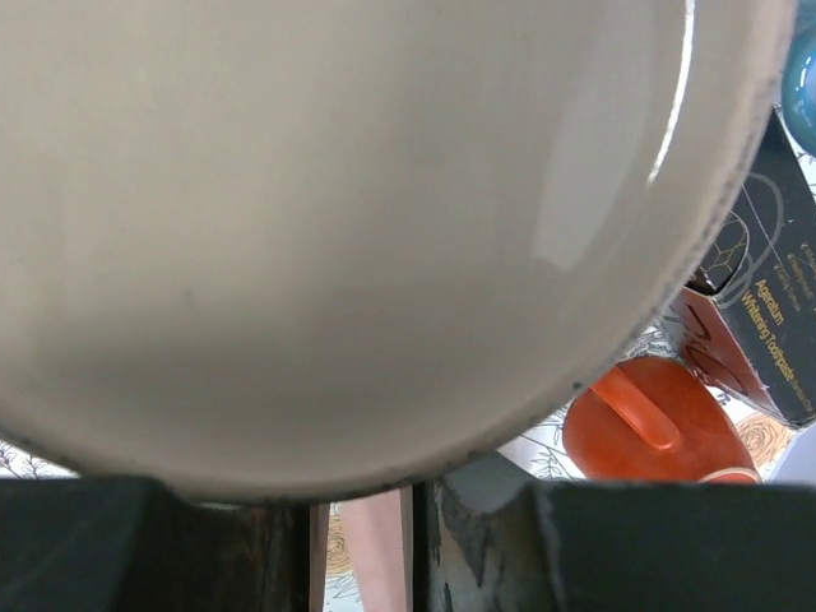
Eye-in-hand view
Seen from the camera, the small orange mug lies at a depth of 20.6 cm.
Seen from the camera, the dark toothpaste box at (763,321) lies at a depth of 17.1 cm.
In the left-right direction, the dark toothpaste box is displaced from the claw by 12.5 cm right.
With the gripper as reference, the small orange mug sits to the right.
